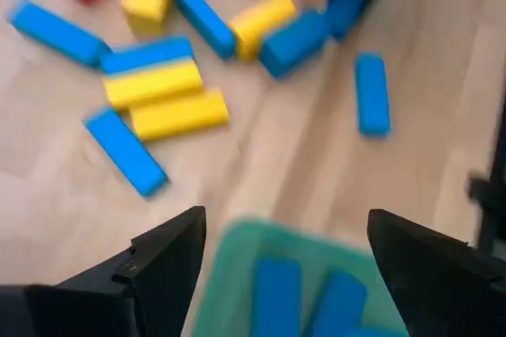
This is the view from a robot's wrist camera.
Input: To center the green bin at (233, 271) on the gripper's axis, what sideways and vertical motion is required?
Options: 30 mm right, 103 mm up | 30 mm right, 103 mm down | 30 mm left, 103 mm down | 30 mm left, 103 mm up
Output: 30 mm left, 103 mm down
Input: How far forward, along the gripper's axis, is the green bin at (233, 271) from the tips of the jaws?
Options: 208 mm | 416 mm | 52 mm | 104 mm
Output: 104 mm
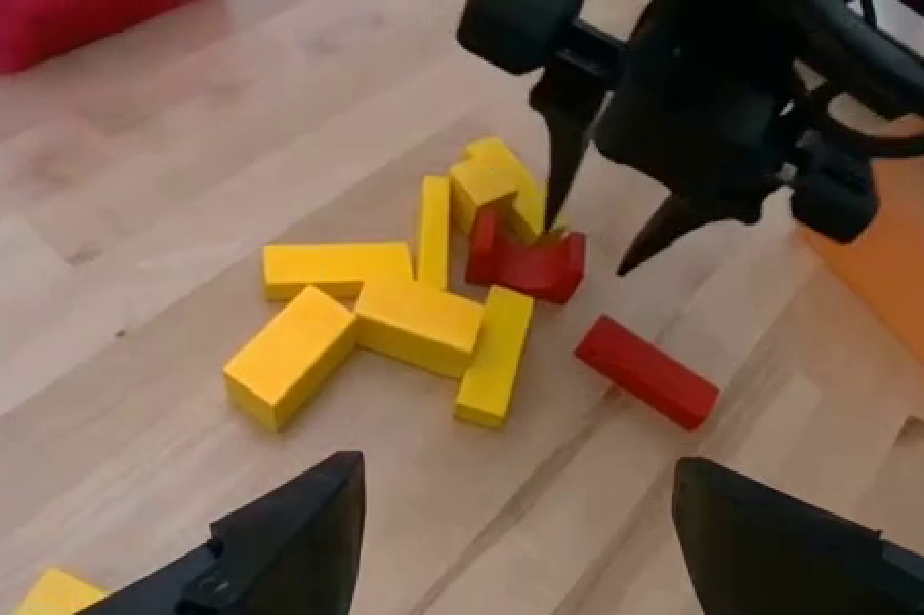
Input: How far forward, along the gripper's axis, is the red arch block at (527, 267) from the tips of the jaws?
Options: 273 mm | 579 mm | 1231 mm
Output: 273 mm
